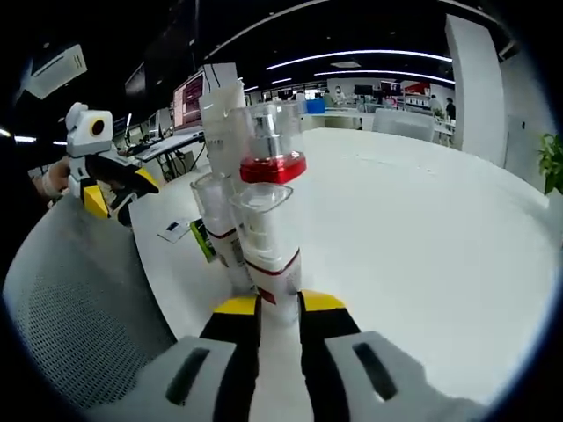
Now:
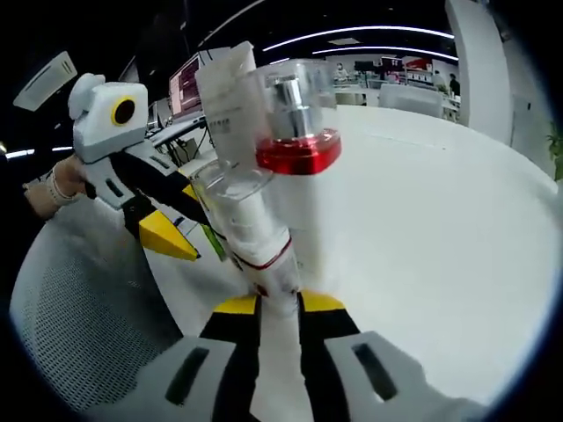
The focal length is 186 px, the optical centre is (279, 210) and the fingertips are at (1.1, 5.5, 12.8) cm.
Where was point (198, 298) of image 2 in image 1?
[188, 298]
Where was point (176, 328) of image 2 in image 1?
[165, 325]
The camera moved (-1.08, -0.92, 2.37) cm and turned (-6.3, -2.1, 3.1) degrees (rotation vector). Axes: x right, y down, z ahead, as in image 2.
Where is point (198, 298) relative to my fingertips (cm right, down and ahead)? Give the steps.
Same point in image 1: (188, 298)
Lens distortion: too large to triangulate
Depth ~ 16.6 cm
Right of the camera ~ -8.5 cm
Down from the camera ~ 9.3 cm
From the fingertips = (right, down, depth) - fingertips = (-8.5, 9.3, 16.6) - (1.1, 5.5, 12.8) = (-9.6, 3.8, 3.8) cm
Is that point where the fingertips would close? no
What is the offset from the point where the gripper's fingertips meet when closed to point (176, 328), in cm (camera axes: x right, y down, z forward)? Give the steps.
Same point in image 1: (165, 325)
Lens distortion: noticeable, but triangulation still works here
With the camera's turn undone = (165, 325) rotated by (6.3, 2.1, -3.1) degrees = (186, 302)
Shift in y = 302 - 328 = -26 px
Pixels from centre = 302 - 210 = 92 px
Depth = (focal length * move down - pixels from centre * move ahead) / shift = (186 * (-0.92) - 92 * 2.37) / (-26) = (-171.12 - 218.04) / (-26) = -389.16 / (-26) = 15.0 cm
Right of the camera ~ -11.4 cm
Down from the camera ~ 13.0 cm
From the fingertips = (right, down, depth) - fingertips = (-11.4, 13.0, 15.0) - (1.1, 5.5, 12.8) = (-12.5, 7.5, 2.2) cm
Is that point where the fingertips would close? no
